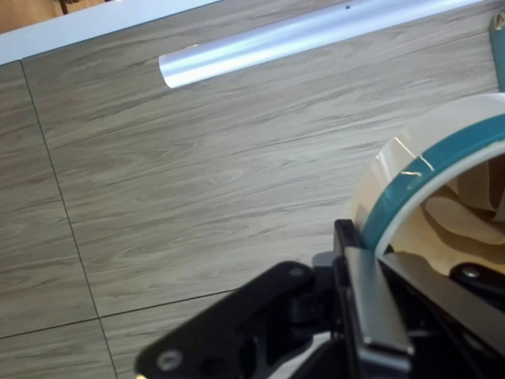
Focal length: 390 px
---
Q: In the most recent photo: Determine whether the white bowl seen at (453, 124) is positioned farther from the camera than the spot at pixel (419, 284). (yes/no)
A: Yes.
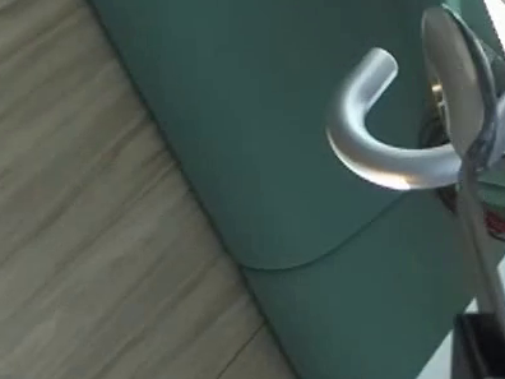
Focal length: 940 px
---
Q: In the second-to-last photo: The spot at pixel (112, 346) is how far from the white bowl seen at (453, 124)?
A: The distance is about 178.5 cm.
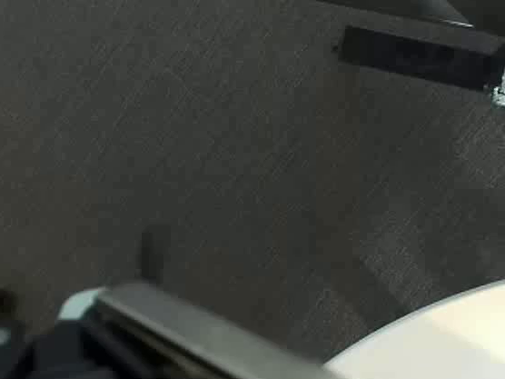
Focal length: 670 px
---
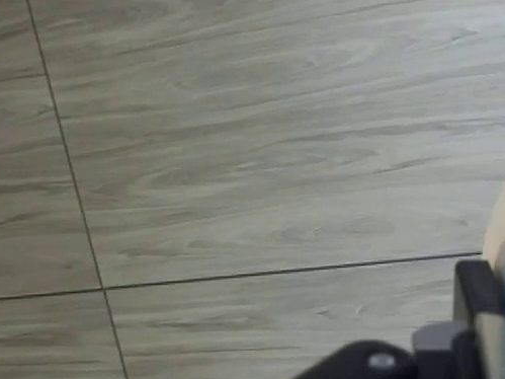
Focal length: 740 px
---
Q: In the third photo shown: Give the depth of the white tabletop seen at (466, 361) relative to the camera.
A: Its depth is about 58.5 cm.
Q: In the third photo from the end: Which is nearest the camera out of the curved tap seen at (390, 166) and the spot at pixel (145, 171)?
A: The curved tap seen at (390, 166) is closer.
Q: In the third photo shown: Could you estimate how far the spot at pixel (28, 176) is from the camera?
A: Close to 148.4 cm.
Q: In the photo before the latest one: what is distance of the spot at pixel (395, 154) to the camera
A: The depth is 132.8 cm.
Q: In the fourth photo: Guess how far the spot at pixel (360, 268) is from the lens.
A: 154.3 cm from the camera.
